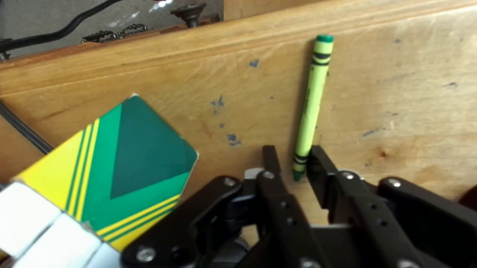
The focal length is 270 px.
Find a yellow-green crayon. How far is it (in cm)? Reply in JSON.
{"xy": [312, 100], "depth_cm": 14.9}
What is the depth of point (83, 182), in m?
0.106
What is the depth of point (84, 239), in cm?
9.2
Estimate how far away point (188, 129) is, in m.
0.173
